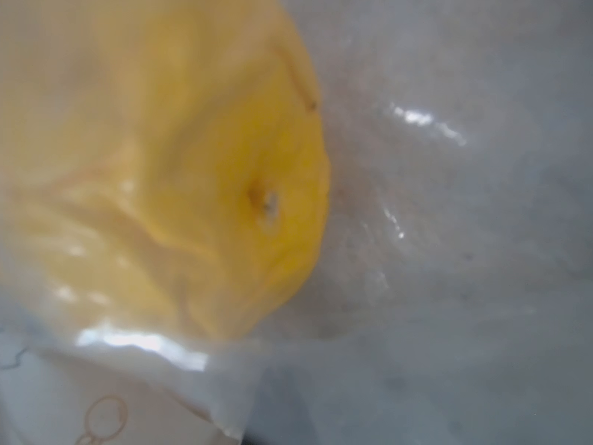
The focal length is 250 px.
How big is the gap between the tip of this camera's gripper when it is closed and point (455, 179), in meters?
0.084

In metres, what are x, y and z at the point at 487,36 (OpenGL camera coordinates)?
(0.037, 0.034, -0.054)

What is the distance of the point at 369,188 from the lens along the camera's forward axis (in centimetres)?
6.8

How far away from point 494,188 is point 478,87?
0.064ft

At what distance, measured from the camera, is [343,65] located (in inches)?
2.60

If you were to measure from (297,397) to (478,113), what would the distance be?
98 mm

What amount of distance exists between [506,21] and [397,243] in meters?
0.045

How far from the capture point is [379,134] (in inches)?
2.52

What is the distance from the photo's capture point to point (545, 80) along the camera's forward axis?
5.1cm

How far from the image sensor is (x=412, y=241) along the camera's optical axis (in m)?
0.066

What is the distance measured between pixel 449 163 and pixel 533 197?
0.016m

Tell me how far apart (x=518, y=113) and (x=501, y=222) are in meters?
0.020

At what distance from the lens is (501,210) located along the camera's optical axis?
57 mm

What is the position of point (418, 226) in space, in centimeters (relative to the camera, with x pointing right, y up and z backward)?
(3.0, -0.1, -6.5)

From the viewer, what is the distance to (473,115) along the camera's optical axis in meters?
0.056

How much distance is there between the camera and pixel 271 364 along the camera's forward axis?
96 millimetres

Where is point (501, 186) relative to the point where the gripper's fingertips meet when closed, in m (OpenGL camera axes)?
(0.050, 0.062, 0.036)

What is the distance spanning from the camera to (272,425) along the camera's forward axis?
61 millimetres

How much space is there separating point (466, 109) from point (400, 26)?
0.89 inches

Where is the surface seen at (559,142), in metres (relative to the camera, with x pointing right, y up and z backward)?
(0.048, 0.014, -0.051)
